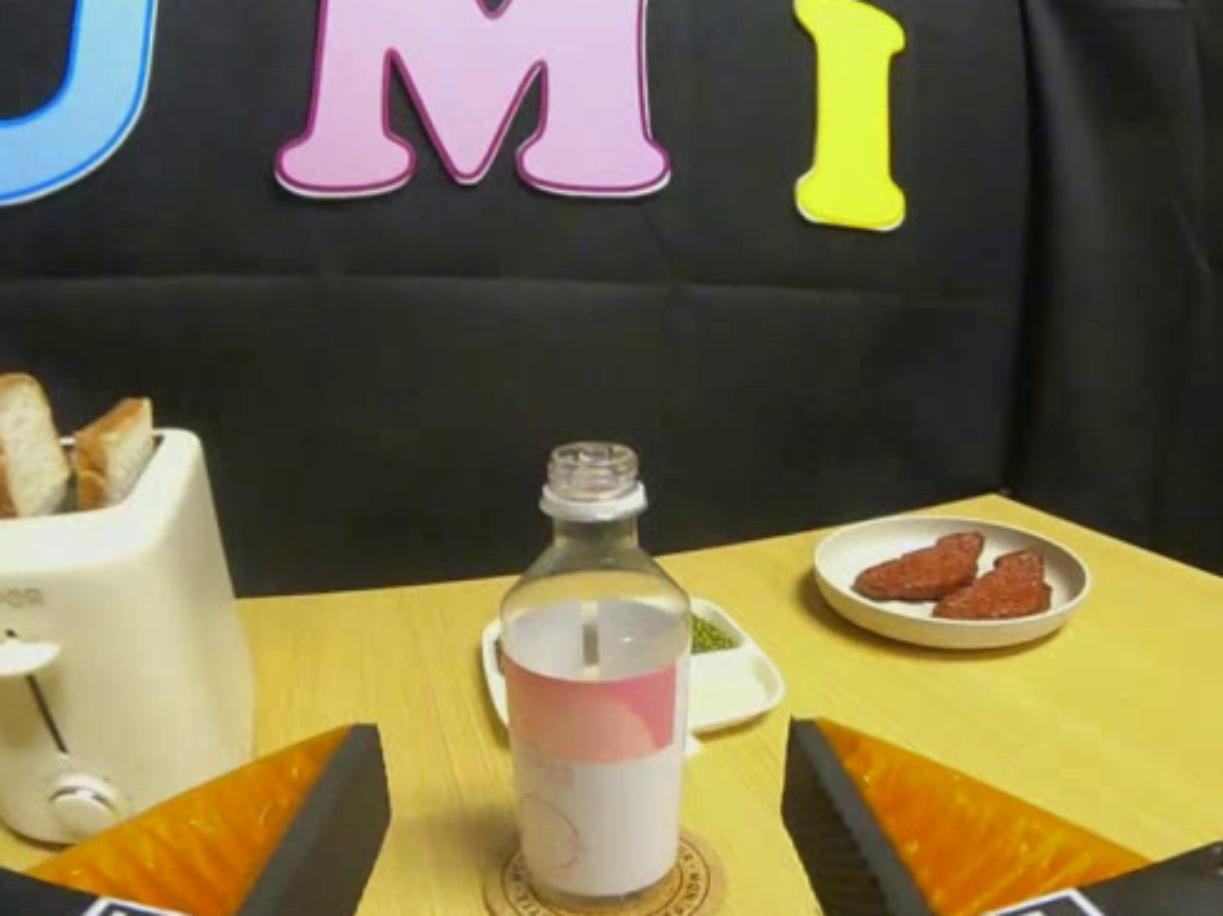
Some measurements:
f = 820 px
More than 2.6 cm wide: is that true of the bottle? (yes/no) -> yes
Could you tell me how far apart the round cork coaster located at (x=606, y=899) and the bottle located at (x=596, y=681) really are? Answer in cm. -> approx. 11.6 cm
